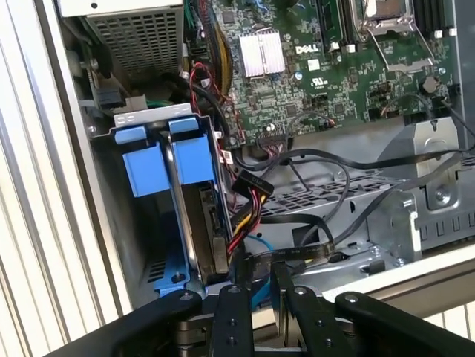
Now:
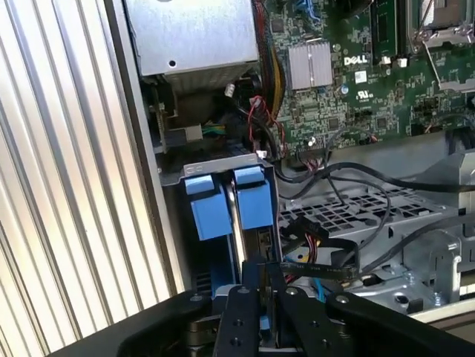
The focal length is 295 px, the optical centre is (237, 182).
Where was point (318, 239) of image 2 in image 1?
[261, 192]
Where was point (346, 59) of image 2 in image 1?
[297, 48]
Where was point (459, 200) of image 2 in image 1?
[417, 172]
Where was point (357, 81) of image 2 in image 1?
[310, 69]
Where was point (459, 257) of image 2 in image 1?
[415, 213]
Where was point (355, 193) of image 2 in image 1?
[322, 182]
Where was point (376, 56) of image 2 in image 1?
[326, 44]
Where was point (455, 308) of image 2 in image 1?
[418, 267]
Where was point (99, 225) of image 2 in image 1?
[53, 222]
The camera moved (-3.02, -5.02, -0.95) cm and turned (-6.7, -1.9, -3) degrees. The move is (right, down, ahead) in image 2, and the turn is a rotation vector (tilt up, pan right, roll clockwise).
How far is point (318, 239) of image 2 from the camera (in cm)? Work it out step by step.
Match in image 1: (261, 192)
Lens distortion: small
With the camera's turn undone = (261, 192) rotated by (6.7, 1.9, 3) degrees = (271, 159)
Parallax in y = 159 - 239 = -80 px
Pixels from centre = 159 - 182 = -23 px
Depth = (focal length × move down - pixels from centre × move ahead) / parallax = (295 × (-5.02) - (-23) × (-0.95)) / (-80) = (-1480.9 - 21.85) / (-80) = -1502.75 / (-80) = 18.8 cm
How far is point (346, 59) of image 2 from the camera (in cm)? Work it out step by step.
Match in image 1: (297, 48)
Lens distortion: small
With the camera's turn undone = (297, 48) rotated by (6.7, 1.9, 3) degrees = (320, 6)
Parallax in y = 6 - 59 = -53 px
Pixels from centre = 6 - 182 = -176 px
Depth = (focal length × move down - pixels from centre × move ahead) / parallax = (295 × (-5.02) - (-176) × (-0.95)) / (-53) = (-1480.9 - 167.2) / (-53) = -1648.1 / (-53) = 31.1 cm
